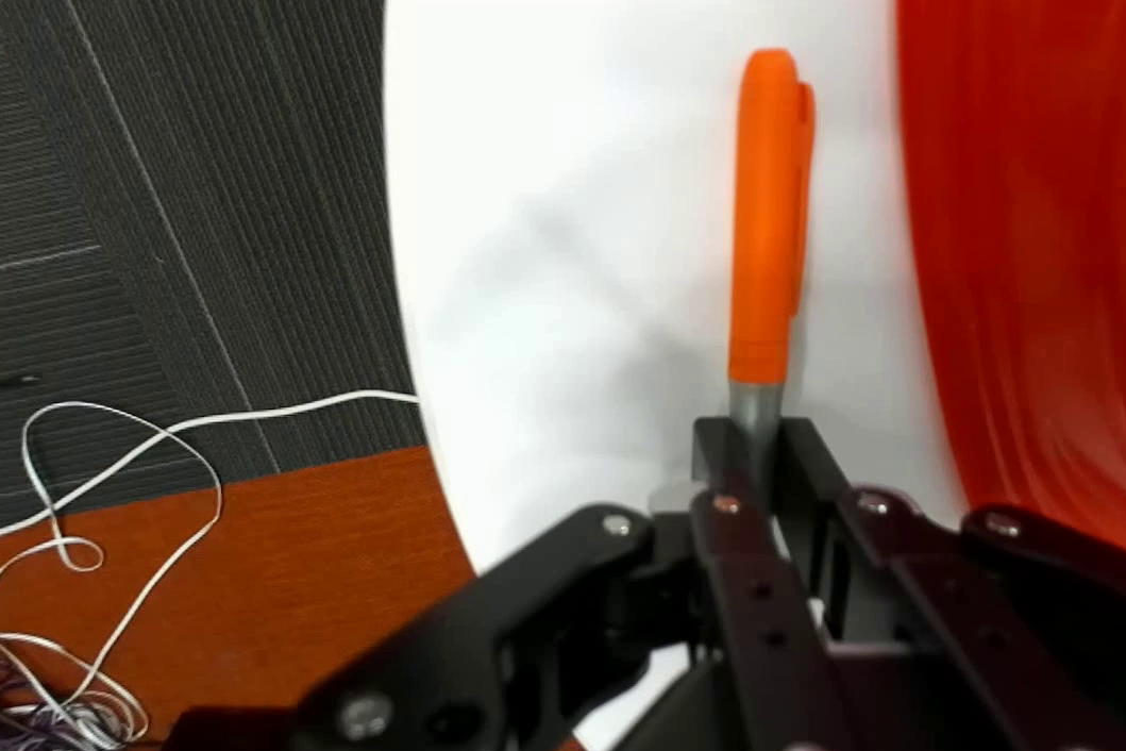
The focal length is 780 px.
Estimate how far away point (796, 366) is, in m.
0.188
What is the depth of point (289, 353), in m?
0.977
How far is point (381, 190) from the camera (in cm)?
89.6
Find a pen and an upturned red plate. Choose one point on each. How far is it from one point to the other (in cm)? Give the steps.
Pen: pixel (765, 222), depth ≈ 14.9 cm
Upturned red plate: pixel (1092, 266), depth ≈ 16.9 cm
Difference across the image ≈ 7.5 cm
Depth difference = 16.9 − 14.9 = 2.0 cm
Total distance = √(difference across the image² + depth difference²) = √(7.5² + 2.0²) = 7.8 cm
